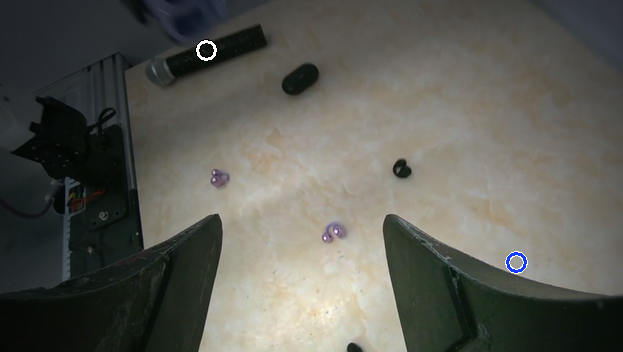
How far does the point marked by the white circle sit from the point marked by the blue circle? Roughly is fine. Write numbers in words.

fifty-eight centimetres

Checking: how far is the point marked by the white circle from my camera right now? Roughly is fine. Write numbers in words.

fifty-eight centimetres

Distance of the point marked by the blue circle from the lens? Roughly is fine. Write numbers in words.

thirty-five centimetres

